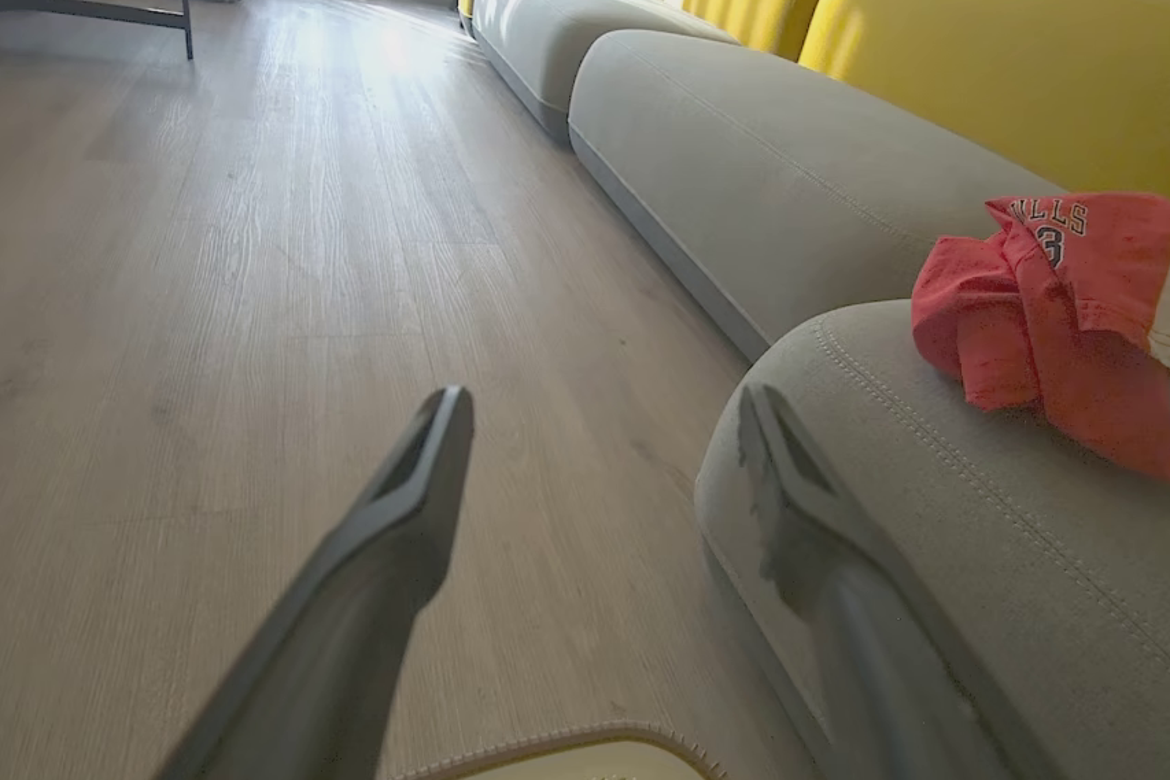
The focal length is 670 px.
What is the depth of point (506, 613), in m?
0.64
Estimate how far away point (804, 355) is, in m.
0.54
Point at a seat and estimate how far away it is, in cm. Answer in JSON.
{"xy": [1124, 621], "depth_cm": 33.7}
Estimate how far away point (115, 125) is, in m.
1.46
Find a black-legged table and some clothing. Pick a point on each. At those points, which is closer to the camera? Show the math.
Black-legged table: pixel (25, 4), depth ≈ 178.9 cm
Clothing: pixel (1095, 320), depth ≈ 37.6 cm
Depths: 37.6 < 178.9
Answer: clothing
